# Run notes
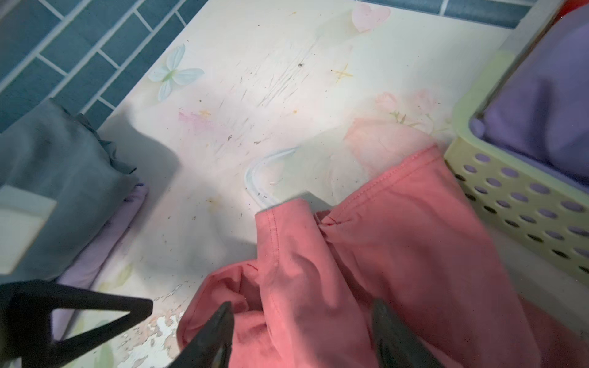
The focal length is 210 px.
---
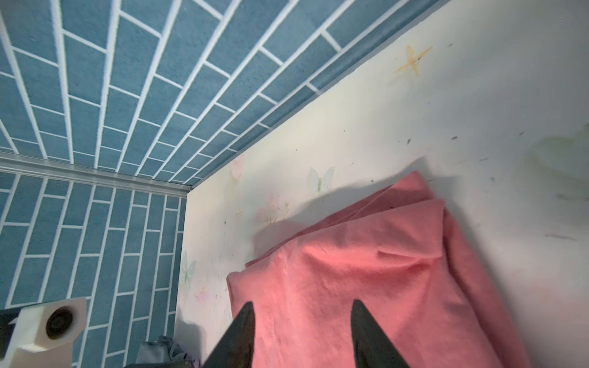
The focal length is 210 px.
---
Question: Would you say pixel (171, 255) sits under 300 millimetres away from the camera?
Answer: Nope.

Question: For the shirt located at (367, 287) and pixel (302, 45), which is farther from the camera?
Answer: Pixel (302, 45).

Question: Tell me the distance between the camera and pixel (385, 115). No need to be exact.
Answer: Approximately 211 millimetres.

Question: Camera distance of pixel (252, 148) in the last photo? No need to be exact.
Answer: Approximately 393 millimetres.

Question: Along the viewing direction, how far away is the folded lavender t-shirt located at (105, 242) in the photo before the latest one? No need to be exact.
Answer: Approximately 228 millimetres.

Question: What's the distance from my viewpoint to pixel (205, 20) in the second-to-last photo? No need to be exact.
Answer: Approximately 385 millimetres.

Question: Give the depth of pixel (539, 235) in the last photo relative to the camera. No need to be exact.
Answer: Approximately 125 millimetres.

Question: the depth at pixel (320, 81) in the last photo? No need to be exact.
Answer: Approximately 294 millimetres.

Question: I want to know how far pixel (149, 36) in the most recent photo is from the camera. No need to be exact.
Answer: Approximately 227 millimetres.

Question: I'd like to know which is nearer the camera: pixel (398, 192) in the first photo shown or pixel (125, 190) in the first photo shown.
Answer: Pixel (398, 192) in the first photo shown.

